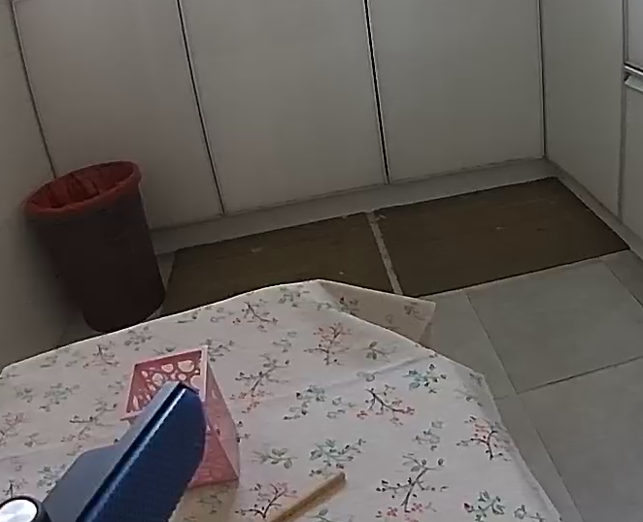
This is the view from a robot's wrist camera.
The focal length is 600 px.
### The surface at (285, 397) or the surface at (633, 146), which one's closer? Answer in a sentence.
The surface at (285, 397) is nearer.

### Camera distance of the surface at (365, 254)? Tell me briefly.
Approximately 1335mm.

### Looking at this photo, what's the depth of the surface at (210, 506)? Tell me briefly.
495mm or so.

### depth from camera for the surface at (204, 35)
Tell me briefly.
About 1228mm from the camera.

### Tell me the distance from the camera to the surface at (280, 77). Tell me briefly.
Close to 1287mm.

